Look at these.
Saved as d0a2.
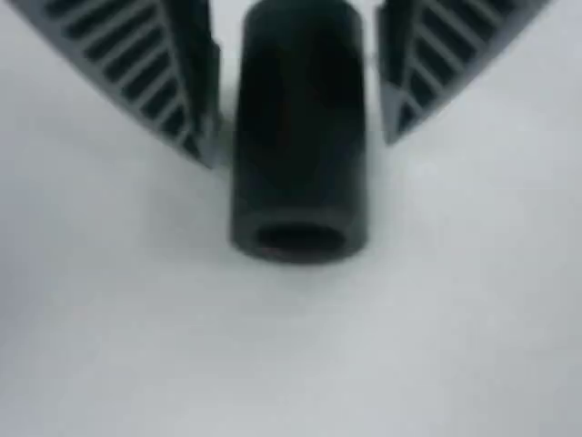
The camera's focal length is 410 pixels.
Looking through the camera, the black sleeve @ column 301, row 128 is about 0.091 metres away.
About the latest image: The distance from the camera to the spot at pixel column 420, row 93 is 0.084 metres.
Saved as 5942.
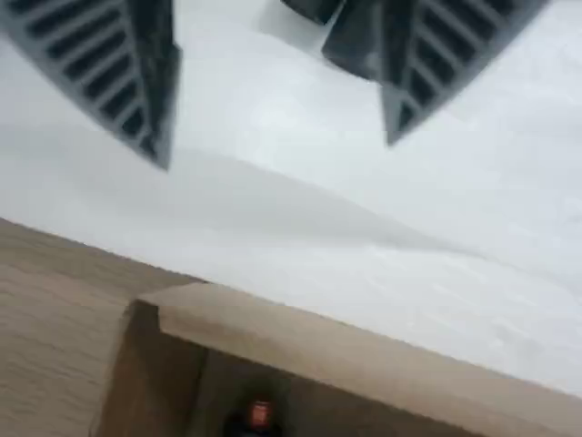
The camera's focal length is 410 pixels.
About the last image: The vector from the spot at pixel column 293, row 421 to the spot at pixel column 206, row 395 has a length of 0.050 metres.
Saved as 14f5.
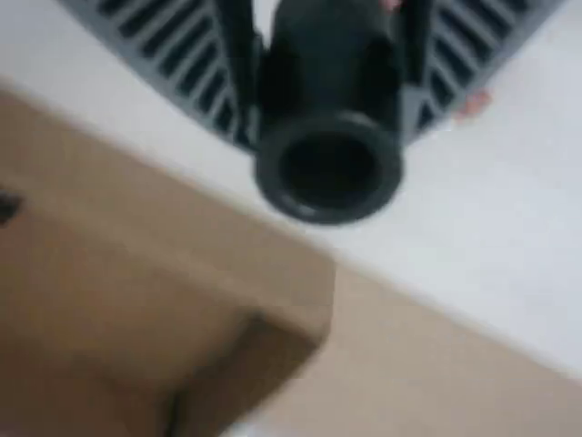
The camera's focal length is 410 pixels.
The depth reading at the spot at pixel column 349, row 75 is 0.081 metres.
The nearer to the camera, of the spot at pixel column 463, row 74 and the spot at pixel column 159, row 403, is the spot at pixel column 463, row 74.
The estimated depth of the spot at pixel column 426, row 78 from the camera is 0.079 metres.
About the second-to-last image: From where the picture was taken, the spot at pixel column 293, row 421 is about 0.226 metres away.
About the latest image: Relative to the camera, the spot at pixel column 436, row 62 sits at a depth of 0.076 metres.
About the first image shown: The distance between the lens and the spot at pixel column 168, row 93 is 0.085 metres.
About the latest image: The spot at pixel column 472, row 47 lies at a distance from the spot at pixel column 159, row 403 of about 0.306 metres.
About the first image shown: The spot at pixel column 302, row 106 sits 0.092 metres from the camera.
